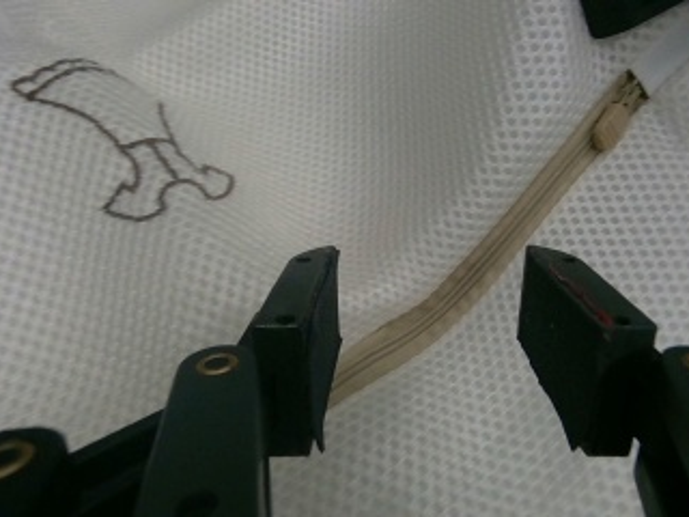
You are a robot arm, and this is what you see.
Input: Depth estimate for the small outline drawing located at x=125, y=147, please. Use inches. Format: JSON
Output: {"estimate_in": 7.0}
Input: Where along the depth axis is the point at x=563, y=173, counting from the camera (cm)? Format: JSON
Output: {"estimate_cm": 16.8}
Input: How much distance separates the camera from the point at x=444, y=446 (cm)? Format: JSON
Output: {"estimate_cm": 14.8}
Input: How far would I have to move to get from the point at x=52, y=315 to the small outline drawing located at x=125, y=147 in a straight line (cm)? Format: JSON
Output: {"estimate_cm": 6.7}
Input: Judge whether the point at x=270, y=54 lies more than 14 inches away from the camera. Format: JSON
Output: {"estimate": false}
